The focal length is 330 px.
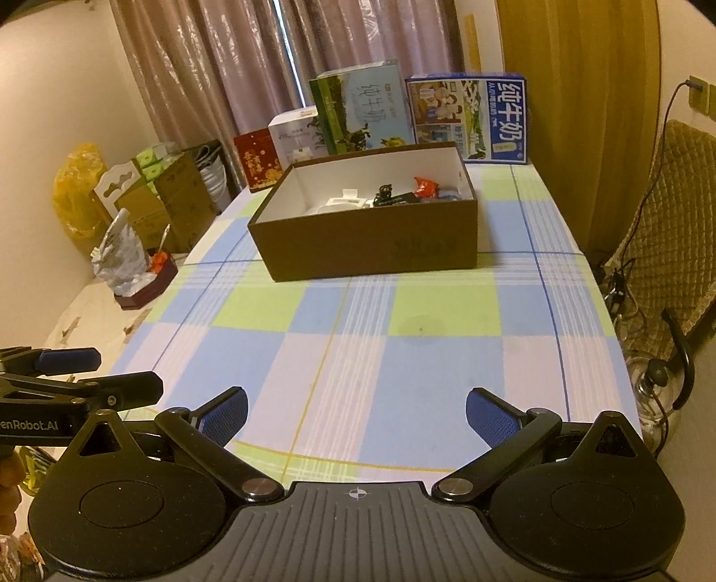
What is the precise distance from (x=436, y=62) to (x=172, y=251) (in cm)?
151.2

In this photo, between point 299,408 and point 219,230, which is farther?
point 219,230

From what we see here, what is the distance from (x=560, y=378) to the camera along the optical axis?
32.8 cm

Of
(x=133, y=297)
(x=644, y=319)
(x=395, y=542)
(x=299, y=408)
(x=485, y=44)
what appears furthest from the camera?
(x=133, y=297)

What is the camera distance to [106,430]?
6.6 centimetres

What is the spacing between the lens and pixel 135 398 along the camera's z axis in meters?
0.147

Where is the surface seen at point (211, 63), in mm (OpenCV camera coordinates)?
(-778, -1318, 1308)

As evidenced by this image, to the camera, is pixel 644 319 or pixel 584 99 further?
pixel 644 319

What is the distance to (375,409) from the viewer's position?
0.359m

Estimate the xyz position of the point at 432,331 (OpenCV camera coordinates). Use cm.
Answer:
(9.7, 2.8, 42.2)

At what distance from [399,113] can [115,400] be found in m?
0.749

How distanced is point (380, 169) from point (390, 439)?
514mm

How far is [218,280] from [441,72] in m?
1.428

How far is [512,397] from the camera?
1.081ft

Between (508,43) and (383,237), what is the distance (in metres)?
0.637

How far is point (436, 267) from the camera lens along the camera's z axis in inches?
19.53

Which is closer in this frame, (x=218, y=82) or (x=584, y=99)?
(x=584, y=99)

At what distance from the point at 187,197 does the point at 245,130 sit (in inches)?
22.13

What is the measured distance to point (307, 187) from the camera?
0.683 metres

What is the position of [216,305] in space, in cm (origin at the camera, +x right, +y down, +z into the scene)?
(-24.7, -0.8, 55.8)

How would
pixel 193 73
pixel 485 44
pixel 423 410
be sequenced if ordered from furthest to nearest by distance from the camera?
1. pixel 193 73
2. pixel 485 44
3. pixel 423 410

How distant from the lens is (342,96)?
641 mm

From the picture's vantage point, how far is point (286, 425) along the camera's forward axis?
1.196ft
